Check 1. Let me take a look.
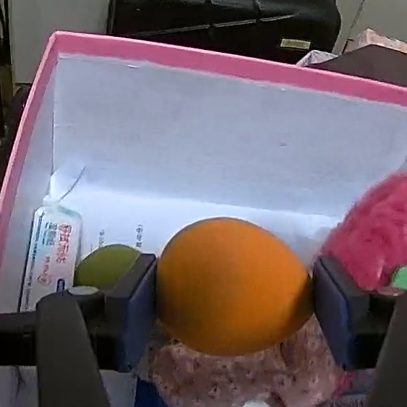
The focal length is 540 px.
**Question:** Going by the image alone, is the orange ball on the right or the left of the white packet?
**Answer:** right

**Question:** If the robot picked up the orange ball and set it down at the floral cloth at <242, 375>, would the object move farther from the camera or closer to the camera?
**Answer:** farther

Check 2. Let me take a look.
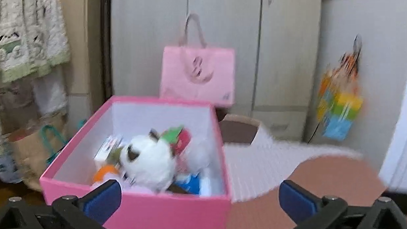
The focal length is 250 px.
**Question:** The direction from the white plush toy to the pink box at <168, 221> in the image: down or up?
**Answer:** down

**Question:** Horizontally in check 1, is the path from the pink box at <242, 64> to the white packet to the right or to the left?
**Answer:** left

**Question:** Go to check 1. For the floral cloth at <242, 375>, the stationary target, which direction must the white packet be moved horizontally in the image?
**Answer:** right

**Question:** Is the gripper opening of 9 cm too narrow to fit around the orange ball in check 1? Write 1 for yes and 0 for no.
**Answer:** 0

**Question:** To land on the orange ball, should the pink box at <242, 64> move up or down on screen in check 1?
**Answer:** down

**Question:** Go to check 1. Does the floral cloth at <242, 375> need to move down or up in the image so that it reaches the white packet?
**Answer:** up

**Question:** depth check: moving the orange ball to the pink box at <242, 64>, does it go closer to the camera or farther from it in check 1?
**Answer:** farther

